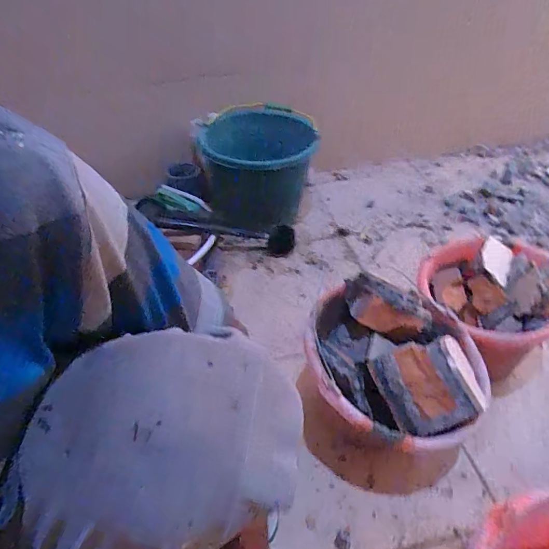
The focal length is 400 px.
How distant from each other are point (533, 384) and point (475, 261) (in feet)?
0.749

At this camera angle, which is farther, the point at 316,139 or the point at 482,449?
the point at 316,139

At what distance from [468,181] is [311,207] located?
0.470m

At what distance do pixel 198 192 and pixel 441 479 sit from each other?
0.804m

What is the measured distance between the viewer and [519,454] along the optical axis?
60.9 cm

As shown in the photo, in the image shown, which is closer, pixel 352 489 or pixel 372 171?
pixel 352 489

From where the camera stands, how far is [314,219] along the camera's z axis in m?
1.054

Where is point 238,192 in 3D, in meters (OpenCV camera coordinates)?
(-0.087, -0.200, 0.970)

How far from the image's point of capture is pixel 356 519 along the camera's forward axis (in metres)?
0.547

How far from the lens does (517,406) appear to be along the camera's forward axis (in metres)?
0.655

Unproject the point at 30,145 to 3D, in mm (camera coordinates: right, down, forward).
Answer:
(-117, -62, 191)

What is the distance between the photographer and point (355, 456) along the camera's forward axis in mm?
600

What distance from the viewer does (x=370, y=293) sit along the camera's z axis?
557mm

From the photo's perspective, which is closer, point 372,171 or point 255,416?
point 255,416

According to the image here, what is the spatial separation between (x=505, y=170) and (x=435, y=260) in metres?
0.666

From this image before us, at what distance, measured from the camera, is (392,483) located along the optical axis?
57.5cm

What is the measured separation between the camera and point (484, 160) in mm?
1253

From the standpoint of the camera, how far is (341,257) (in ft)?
3.079

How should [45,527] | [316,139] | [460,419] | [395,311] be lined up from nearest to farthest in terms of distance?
1. [45,527]
2. [460,419]
3. [395,311]
4. [316,139]

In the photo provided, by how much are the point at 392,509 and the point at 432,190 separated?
87.8 cm

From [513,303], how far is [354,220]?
0.514m

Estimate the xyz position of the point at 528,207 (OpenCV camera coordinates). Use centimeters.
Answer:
(68.1, -18.0, 107.2)

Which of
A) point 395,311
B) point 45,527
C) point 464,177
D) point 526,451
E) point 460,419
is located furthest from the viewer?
point 464,177
